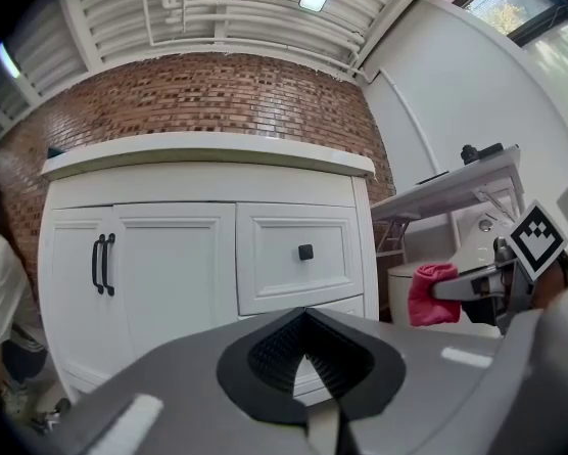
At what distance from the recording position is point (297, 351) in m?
0.09

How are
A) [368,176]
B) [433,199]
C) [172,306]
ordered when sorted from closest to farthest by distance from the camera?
[172,306] < [368,176] < [433,199]

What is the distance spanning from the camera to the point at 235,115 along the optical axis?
886 mm

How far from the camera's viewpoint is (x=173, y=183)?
0.29 meters

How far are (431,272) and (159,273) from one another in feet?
1.50

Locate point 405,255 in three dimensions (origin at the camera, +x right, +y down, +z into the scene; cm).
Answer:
(82.9, 18.8, 86.6)

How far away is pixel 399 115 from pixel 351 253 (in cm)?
151.2

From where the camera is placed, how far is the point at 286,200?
33.5cm

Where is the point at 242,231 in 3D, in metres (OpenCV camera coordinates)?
(-0.082, 0.008, 0.302)

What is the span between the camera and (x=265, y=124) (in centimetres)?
91.9

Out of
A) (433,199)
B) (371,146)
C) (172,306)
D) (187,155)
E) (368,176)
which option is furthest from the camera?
(371,146)

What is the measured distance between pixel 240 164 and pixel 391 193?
1237 mm

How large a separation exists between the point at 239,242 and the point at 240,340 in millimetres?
244

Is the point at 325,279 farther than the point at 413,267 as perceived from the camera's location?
No

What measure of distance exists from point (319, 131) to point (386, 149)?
2.310 feet

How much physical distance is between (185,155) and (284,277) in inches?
13.03

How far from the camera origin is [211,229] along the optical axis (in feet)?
0.95

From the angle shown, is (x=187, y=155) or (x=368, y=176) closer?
(x=187, y=155)

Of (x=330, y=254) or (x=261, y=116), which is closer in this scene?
(x=330, y=254)

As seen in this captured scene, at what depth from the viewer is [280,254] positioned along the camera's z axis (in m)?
0.31

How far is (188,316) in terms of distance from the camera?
247mm

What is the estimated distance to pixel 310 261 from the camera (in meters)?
0.33

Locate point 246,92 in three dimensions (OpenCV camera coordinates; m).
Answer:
(-0.301, -1.013, 0.946)
